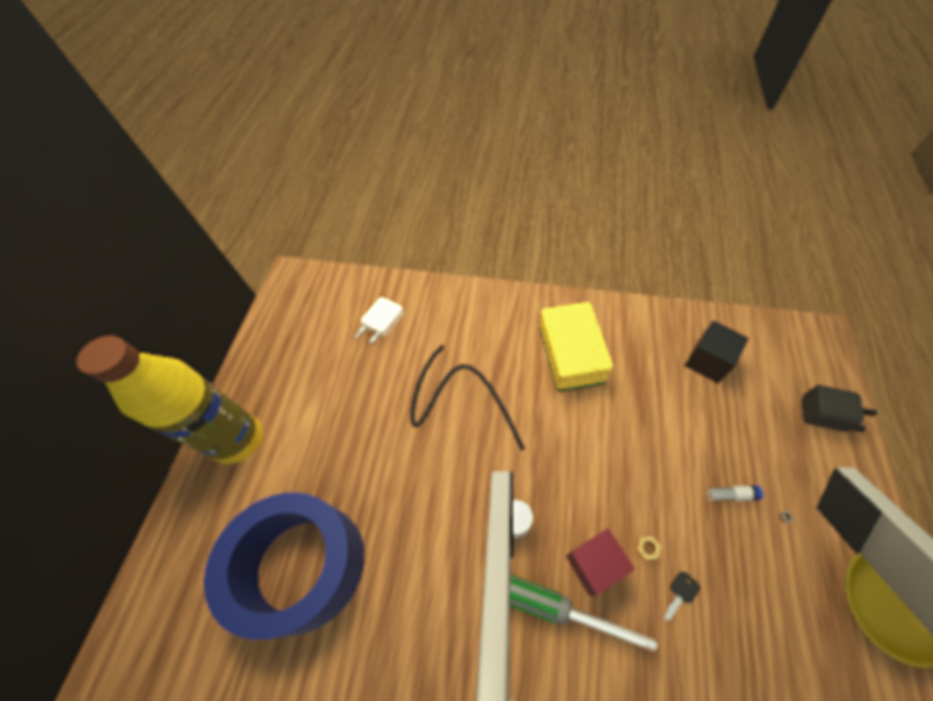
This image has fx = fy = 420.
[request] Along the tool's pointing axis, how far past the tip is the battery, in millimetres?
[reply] roughly 219 millimetres
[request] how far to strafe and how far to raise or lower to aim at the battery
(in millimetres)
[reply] 169 millimetres to the right, then 201 millimetres down
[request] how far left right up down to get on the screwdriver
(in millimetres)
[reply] 6 millimetres to the left, then 247 millimetres down
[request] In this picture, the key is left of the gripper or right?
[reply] right
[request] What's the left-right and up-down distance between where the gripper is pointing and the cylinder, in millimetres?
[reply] 38 millimetres to the left, then 200 millimetres down
